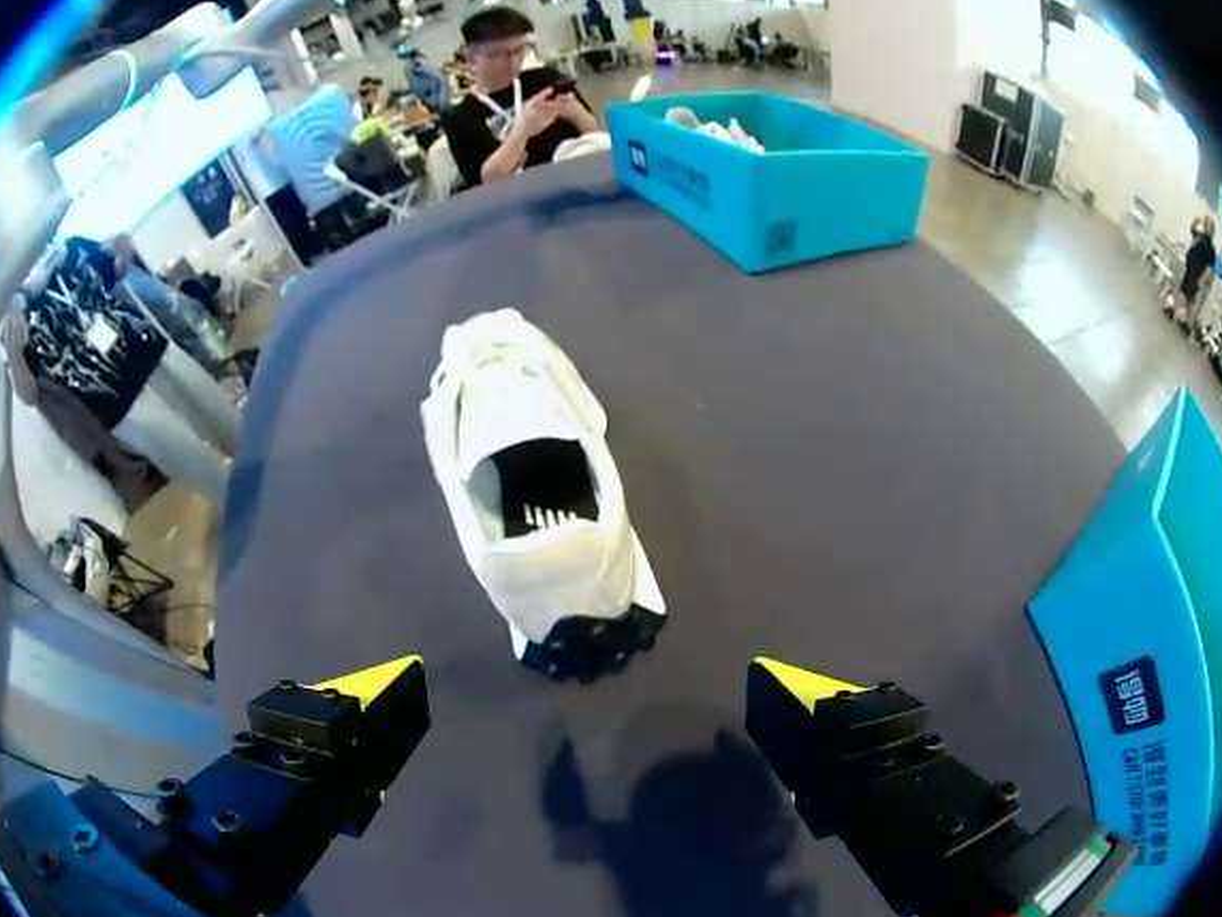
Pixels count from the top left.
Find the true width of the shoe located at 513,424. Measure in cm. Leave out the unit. 8.5
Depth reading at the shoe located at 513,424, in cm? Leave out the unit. 22.2
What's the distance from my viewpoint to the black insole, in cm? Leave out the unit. 27.8
